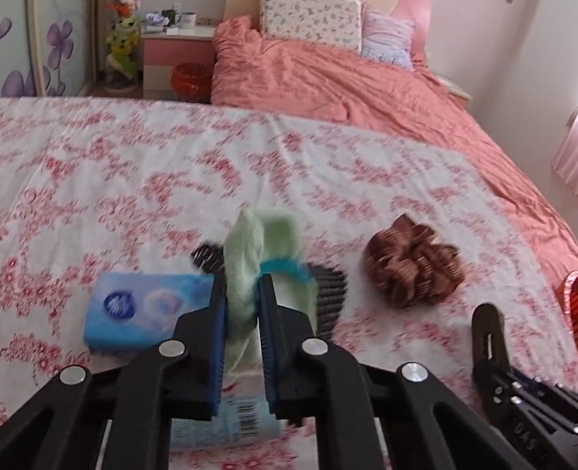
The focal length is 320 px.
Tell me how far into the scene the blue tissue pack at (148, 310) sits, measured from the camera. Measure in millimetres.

158 mm.

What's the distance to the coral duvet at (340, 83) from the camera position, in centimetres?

134 cm.

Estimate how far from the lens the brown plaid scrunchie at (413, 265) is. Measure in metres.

0.22 m.

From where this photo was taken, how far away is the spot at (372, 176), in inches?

14 in.

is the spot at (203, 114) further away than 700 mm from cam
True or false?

False.

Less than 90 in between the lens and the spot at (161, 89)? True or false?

True.

